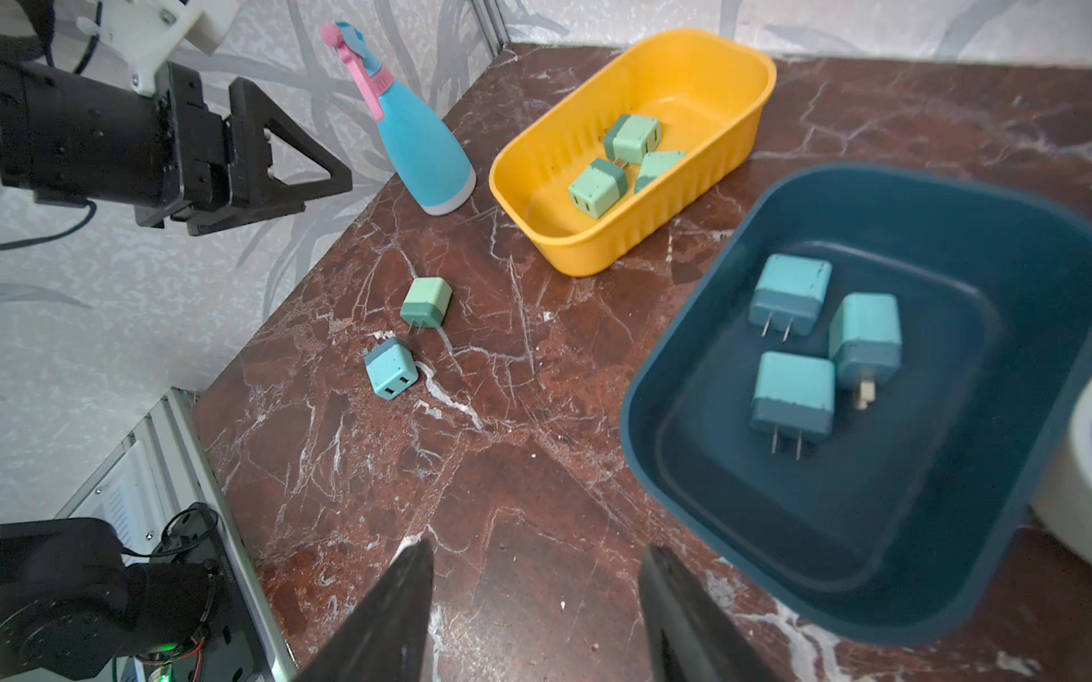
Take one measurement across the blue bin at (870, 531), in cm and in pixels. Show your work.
Physical size ≈ 24.4 cm
Edges: (757, 582), (968, 184)
Size in the image = √((968 − 757)² + (582 − 184)²) = 450 px
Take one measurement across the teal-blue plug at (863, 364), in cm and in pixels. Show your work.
Physical size ≈ 6.6 cm
Edges: (862, 409), (867, 293)
Size in the image = √((867 − 862)² + (409 − 293)²) = 116 px
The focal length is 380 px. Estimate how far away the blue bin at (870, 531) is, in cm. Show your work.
Depth = focal length × physical size / size in the image = 380 × 24.4 / 450 = 20.6 cm
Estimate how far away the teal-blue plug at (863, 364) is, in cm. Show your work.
Depth = focal length × physical size / size in the image = 380 × 6.6 / 116 = 21.6 cm
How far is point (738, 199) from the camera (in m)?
0.350
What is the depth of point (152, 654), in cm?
32.4
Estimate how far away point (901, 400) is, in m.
0.239
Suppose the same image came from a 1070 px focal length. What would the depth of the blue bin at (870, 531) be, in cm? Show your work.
Depth = focal length × physical size / size in the image = 1070 × 24.4 / 450 = 58.0 cm
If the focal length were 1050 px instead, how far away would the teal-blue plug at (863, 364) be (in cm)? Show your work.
Depth = focal length × physical size / size in the image = 1050 × 6.6 / 116 = 59.7 cm
